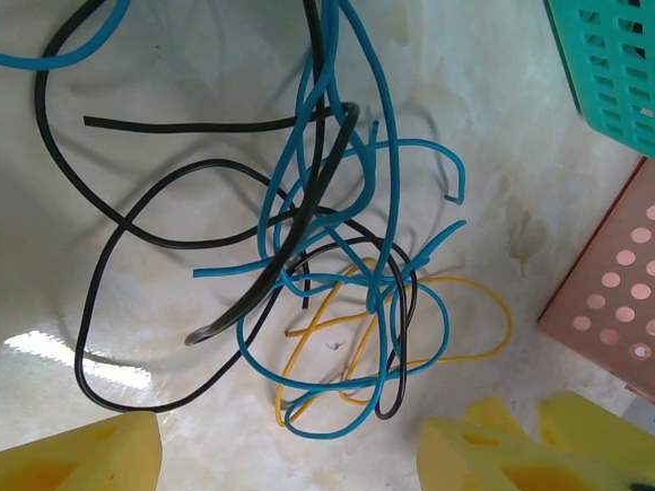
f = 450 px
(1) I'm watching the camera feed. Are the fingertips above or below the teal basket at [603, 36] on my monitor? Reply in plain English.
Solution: In the shot, the fingertips are below the teal basket at [603, 36].
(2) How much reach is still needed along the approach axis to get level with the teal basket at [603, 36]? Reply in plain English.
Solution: About 3.7 inches.
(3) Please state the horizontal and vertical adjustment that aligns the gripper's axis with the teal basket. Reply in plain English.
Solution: You'd go 4.0 inches right and 3.1 inches up.
